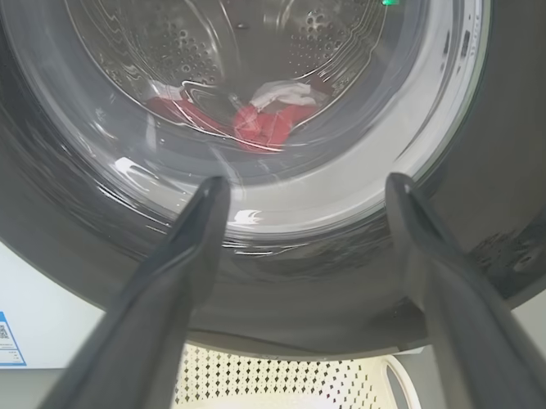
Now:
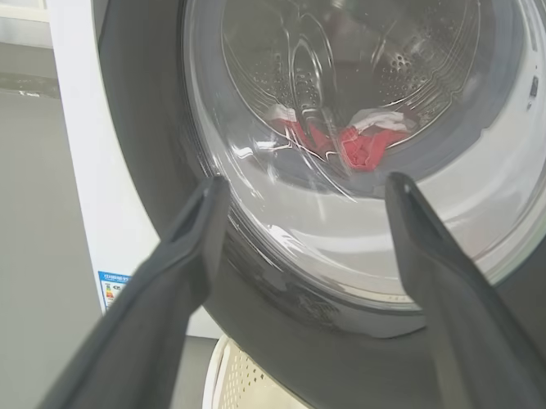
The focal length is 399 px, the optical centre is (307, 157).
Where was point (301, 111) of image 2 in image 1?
[188, 88]
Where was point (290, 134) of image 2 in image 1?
[176, 116]
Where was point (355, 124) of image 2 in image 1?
[254, 100]
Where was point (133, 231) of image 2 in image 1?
out of view
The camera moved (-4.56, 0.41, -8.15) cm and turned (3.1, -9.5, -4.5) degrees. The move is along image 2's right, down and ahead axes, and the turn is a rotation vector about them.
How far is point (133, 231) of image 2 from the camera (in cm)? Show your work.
Same point in image 1: out of view, so can't triangulate
Estimated depth ≈ 51.3 cm
